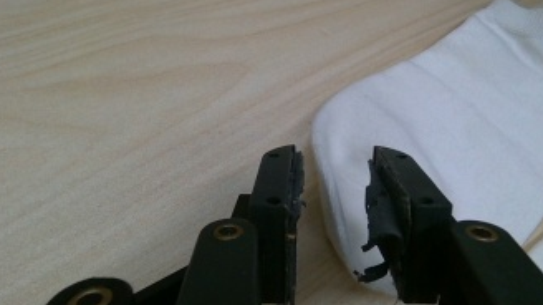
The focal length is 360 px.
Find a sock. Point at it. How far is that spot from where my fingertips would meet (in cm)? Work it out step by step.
Where the fingertips would meet: at (335, 183), depth ≈ 11.4 cm
Sock: at (495, 106), depth ≈ 15.8 cm
Forward = object depth - fingertip depth = 15.8 - 11.4 = 4.4 cm
Right of the fingertips ≈ 7.5 cm
Down from the fingertips ≈ -3.1 cm
Total distance = √(forward² + right² + down²) = √(4.4² + 7.5² + (-3.1)²) = 9.2 cm
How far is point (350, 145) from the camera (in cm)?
11.8
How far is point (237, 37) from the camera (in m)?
0.146
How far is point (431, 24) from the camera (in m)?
0.175
